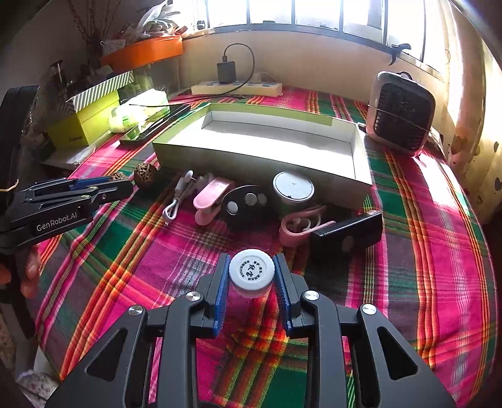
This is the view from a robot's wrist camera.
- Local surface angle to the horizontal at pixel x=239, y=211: 34°
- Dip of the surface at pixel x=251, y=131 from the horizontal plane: 1°
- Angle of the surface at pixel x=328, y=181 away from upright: 1°
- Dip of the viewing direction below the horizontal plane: 47°
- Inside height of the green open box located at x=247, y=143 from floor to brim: 3.4 cm
